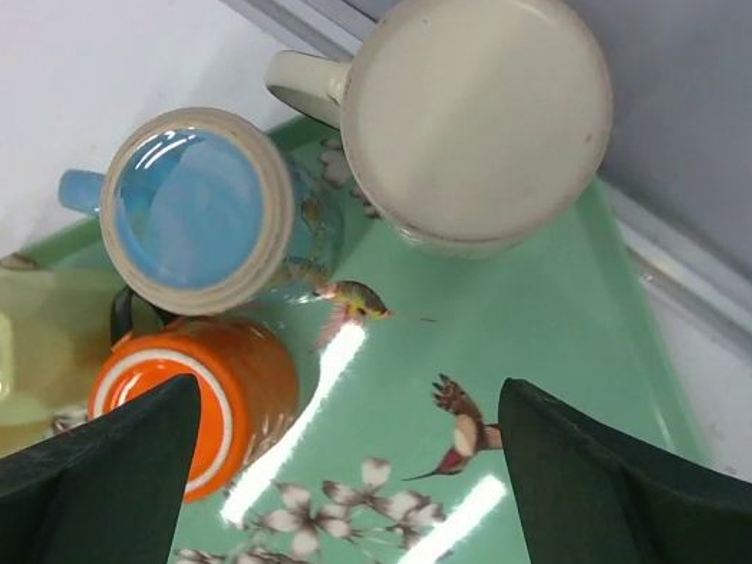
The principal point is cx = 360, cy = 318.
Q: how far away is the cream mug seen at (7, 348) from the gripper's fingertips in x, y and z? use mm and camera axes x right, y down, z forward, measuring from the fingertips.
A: [-151, -6, 96]
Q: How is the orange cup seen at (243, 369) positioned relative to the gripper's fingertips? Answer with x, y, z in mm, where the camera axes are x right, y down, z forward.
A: [-53, 6, 122]
